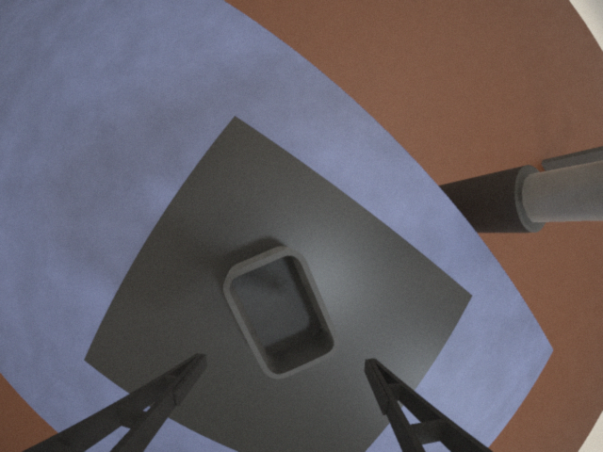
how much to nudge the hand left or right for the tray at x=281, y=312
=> Left 0.4 inches
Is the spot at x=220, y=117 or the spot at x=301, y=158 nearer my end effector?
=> The spot at x=301, y=158
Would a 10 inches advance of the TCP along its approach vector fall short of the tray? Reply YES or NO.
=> NO
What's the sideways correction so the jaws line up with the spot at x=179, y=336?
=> Left 4.0 inches
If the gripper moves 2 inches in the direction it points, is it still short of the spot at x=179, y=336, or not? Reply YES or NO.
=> YES
